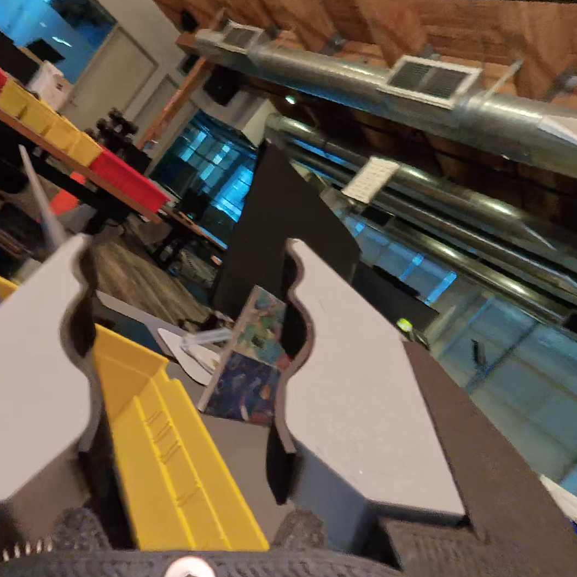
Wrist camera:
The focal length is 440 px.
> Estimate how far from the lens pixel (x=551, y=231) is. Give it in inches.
Roughly 209 in.
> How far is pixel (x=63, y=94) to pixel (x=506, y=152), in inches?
It's about 120 in.
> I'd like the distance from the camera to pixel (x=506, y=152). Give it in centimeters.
It's roughly 358 cm from the lens.
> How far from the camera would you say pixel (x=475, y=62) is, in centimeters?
439 cm from the camera.
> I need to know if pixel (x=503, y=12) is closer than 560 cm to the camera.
yes
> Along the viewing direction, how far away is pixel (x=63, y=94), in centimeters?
About 186 cm from the camera.
